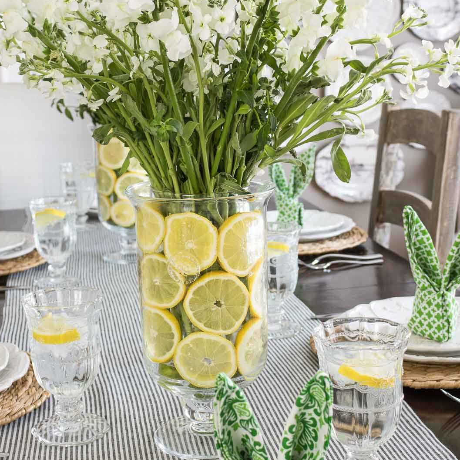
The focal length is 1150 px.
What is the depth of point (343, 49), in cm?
121.4
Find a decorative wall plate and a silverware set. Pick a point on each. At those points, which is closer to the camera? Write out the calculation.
Decorative wall plate: pixel (359, 169), depth ≈ 361.4 cm
Silverware set: pixel (341, 261), depth ≈ 184.1 cm
Comparison: 184.1 < 361.4
Closer: silverware set
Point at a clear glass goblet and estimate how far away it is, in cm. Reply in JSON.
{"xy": [363, 402], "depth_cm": 123.9}
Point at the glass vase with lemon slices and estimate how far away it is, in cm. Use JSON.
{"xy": [200, 301], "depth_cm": 129.2}
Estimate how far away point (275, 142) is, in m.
1.299
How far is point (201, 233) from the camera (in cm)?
129.0
